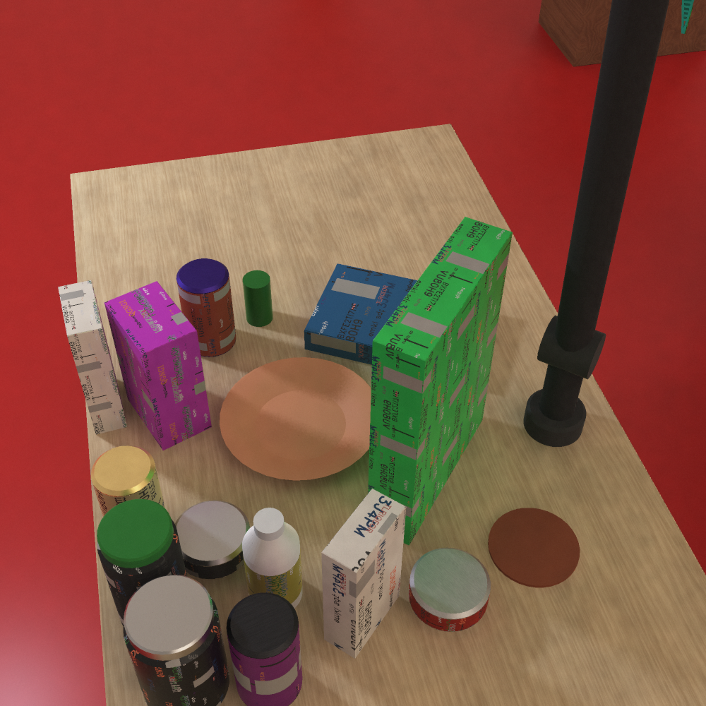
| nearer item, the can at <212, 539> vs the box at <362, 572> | The box. |
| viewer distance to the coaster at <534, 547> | 107.6 cm. |
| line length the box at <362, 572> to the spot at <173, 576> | 17.4 cm. |
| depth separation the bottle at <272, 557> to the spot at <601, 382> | 123.4 cm. |
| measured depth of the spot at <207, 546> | 103.8 cm. |
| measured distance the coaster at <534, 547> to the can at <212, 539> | 35.6 cm. |
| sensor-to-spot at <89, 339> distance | 107.9 cm. |
